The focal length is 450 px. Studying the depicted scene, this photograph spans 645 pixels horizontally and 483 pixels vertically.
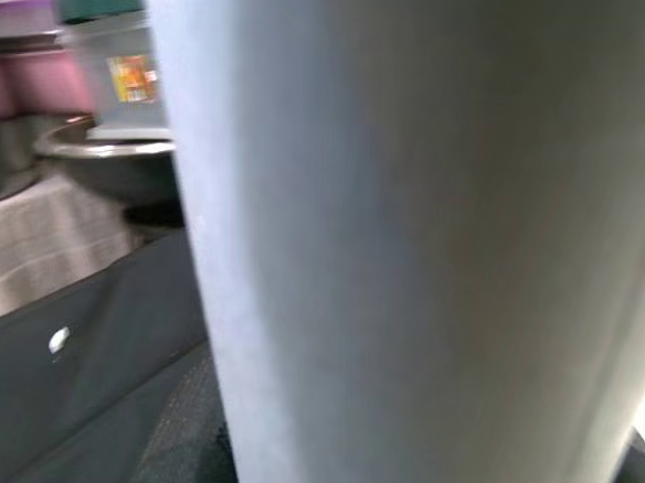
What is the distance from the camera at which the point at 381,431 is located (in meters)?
0.056

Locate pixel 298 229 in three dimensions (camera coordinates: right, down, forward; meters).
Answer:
(-0.003, -0.001, 0.048)

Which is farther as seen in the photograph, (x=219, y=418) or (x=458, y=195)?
(x=219, y=418)

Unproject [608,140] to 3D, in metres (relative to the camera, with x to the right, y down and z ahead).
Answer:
(0.027, -0.009, 0.042)

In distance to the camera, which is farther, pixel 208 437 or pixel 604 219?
pixel 208 437

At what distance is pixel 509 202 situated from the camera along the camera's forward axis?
0.143 ft

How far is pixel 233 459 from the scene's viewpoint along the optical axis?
6.6cm

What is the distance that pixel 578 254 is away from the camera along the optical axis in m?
0.046

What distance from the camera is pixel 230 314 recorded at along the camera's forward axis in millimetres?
58

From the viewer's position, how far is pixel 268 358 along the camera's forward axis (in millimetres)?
56

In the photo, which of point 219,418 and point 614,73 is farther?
point 219,418

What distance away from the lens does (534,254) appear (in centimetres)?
4.6

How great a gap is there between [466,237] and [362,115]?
1.6cm

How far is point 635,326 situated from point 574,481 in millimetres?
25

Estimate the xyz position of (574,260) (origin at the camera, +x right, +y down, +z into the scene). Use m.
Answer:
(0.026, 0.002, 0.046)

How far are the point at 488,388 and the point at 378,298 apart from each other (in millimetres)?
17

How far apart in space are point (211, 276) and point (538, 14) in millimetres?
45

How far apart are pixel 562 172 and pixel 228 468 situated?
5.9 cm

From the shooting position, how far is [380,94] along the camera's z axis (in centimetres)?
4.2

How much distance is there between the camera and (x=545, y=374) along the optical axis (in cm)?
5.1
